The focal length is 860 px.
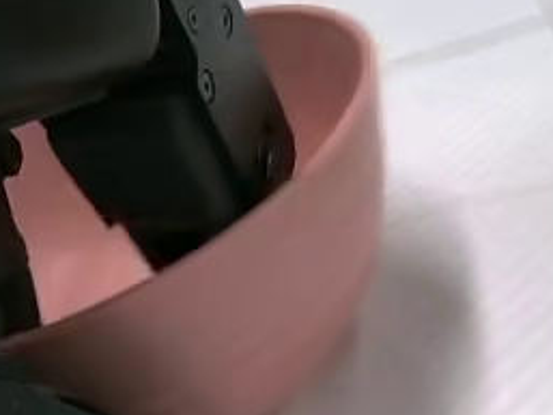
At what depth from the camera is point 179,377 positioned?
136mm

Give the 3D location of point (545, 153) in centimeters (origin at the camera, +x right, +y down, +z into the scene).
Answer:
(6.6, -1.3, 22.4)

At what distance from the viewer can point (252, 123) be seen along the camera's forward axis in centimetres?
13.8

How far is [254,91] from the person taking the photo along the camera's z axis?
0.457 feet

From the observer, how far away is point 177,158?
128 mm

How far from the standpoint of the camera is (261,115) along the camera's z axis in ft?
0.467

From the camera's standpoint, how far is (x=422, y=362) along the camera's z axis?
17.7 centimetres

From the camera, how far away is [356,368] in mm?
185

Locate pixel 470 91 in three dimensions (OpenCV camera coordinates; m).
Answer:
(0.057, -0.034, 0.267)

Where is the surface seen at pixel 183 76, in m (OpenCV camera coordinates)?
(-0.013, -0.018, 0.122)

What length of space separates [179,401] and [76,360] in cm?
2.0

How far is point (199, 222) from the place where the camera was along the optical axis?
135 mm

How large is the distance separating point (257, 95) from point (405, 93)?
5.88 inches

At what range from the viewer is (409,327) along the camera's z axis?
0.615 feet

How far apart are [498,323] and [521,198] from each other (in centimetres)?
4.4
